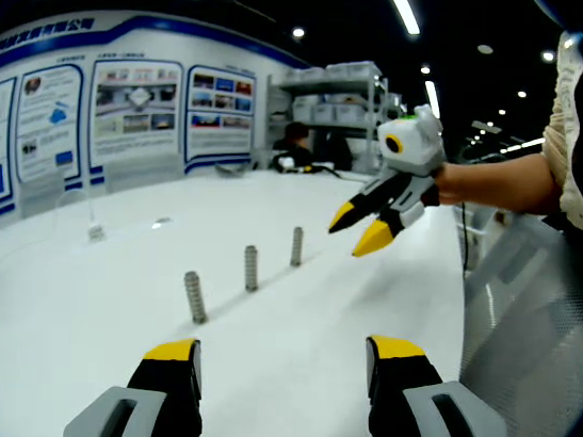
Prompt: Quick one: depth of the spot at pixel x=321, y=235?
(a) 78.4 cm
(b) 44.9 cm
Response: b

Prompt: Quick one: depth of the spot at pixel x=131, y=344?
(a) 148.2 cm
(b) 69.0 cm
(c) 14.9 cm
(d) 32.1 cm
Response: c

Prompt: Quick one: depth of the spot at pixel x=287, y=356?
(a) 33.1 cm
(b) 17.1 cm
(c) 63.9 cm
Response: b

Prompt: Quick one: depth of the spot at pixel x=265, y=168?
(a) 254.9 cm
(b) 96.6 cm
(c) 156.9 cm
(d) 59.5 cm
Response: c

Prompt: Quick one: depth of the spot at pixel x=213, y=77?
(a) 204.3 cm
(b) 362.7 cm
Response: a

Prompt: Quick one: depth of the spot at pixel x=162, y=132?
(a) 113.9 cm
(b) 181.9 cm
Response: b

